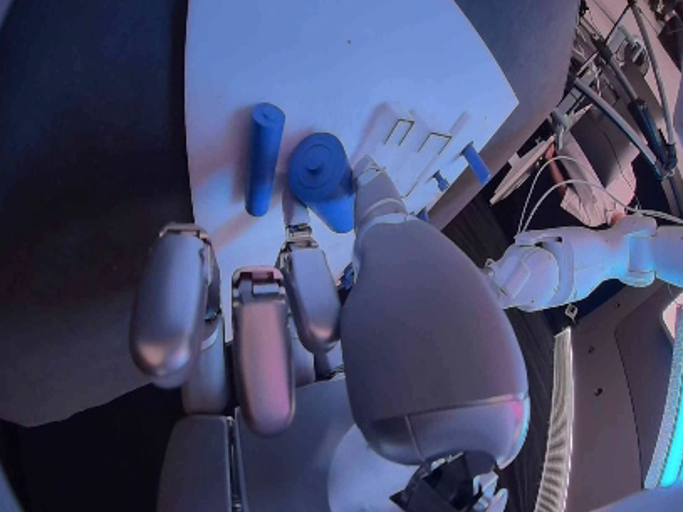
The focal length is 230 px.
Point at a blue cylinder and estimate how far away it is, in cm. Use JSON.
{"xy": [267, 121], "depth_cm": 8.1}
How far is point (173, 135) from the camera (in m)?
0.072
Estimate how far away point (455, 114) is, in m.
0.187
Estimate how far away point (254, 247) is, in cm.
16.7
